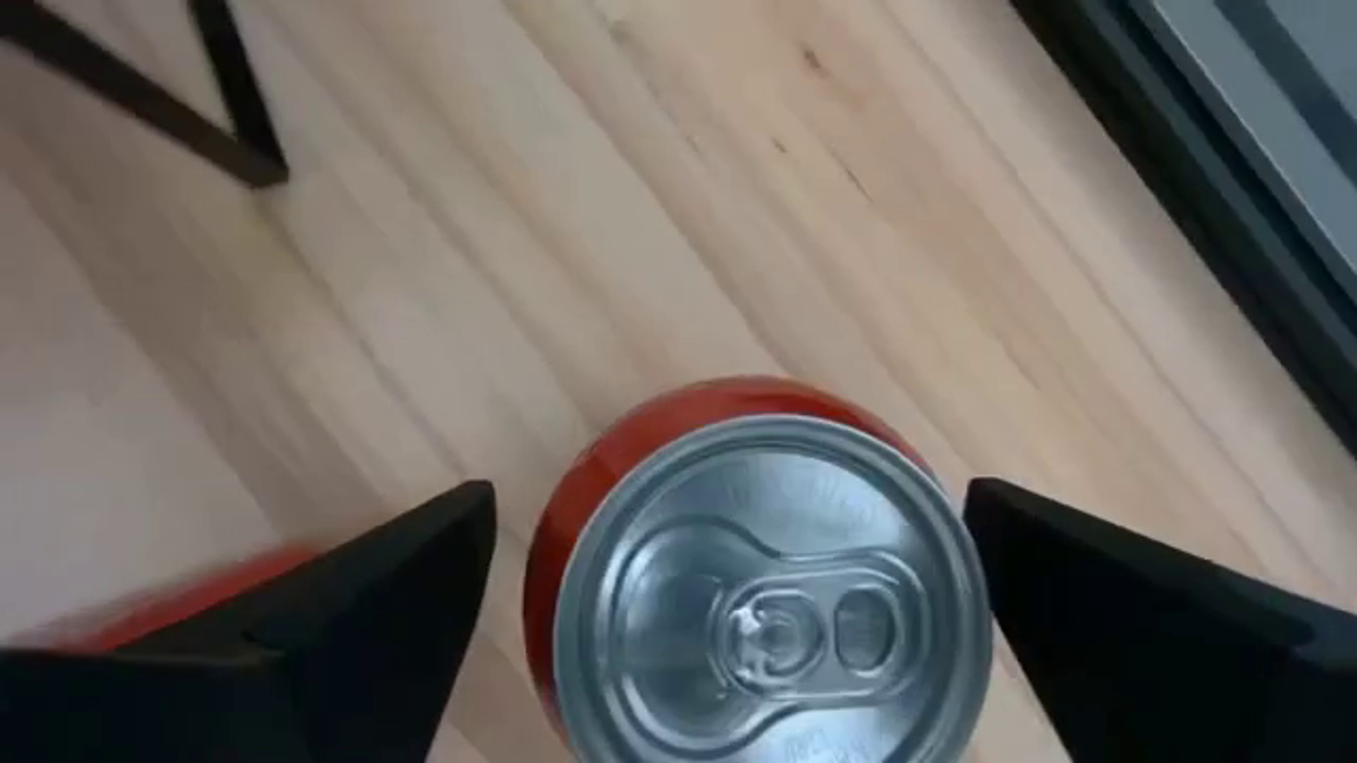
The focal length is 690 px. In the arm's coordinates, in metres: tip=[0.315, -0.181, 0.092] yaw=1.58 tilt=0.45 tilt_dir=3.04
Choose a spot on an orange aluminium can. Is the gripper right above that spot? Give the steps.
Orange aluminium can: at (802, 611)
Going straight down, the gripper lands at: (740, 499)
Offset right in the picture: about 0.006 m
Offset up in the picture: about -0.014 m
Picture right, in the arm's axes = (cos(yaw), sin(yaw)) = (cos(1.58), sin(1.58)) = (-0.009, 1.000)
Picture up, in the arm's axes = (-sin(yaw), cos(yaw)) = (-1.000, -0.009)
Move = offset right * picture right + offset up * picture up = 0.006 * (-0.009, 1.000) + (-0.014) * (-1.000, -0.009) = (0.014, 0.006) m
New position = tip + move = (0.315, -0.181) + (0.014, 0.006) = (0.329, -0.175) m
Distance to move = sqrt(0.014^2 + 0.006^2) = 0.015 m
Lined up (within 0.02 m)? 0.015 < 0.02, so yes
